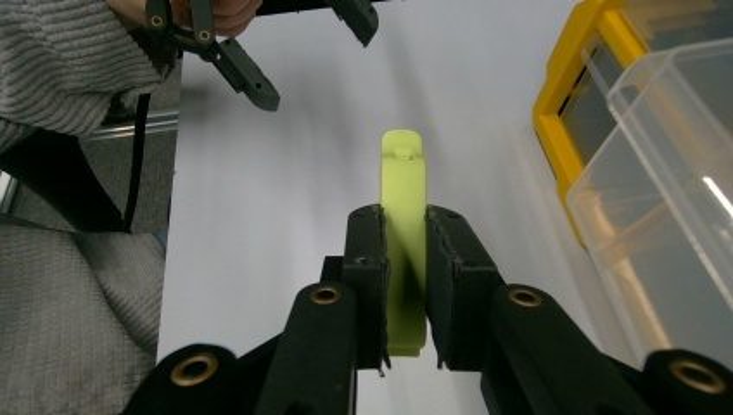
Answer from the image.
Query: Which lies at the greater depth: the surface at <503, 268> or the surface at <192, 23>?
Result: The surface at <503, 268>.
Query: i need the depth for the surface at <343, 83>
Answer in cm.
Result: Around 37.6 centimetres.
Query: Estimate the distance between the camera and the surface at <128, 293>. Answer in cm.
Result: Around 34.8 centimetres.
